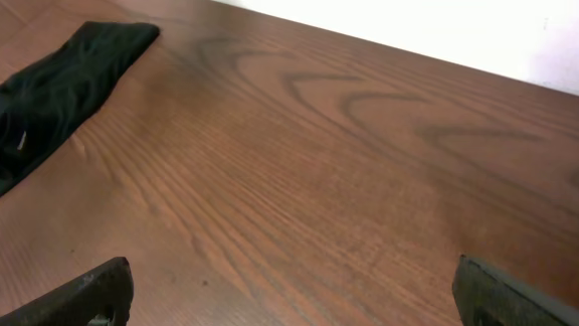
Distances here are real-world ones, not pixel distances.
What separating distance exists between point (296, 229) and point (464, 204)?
166 millimetres

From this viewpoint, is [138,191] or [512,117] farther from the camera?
[138,191]

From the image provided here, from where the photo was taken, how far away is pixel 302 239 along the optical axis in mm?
333

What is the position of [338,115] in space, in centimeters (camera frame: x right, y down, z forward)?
(5.9, -5.8, 39.8)

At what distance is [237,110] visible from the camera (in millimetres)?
447

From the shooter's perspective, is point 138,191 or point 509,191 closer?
point 509,191

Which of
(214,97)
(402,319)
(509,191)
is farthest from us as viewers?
(214,97)

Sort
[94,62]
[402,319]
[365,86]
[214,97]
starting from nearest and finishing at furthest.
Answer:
[402,319]
[365,86]
[214,97]
[94,62]

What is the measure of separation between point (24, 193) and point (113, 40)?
307 mm

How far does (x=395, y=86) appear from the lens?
39.6cm

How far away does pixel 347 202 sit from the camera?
0.340m

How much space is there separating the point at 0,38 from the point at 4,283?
0.632 m

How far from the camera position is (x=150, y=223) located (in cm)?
39.3

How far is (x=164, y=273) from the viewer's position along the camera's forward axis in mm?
355

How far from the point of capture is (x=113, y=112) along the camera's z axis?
51.8 cm

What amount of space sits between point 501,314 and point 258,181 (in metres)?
0.319

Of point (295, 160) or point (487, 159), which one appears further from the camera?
point (295, 160)

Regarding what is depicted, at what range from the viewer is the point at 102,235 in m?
0.403

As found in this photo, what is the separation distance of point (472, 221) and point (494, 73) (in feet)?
0.596

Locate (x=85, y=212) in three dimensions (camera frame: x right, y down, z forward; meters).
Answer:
(-0.269, 0.066, 0.429)

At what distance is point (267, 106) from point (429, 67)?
0.207 metres

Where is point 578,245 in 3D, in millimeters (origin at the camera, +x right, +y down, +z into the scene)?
(240, 68, 267)

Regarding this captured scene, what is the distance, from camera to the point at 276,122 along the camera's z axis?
0.418m
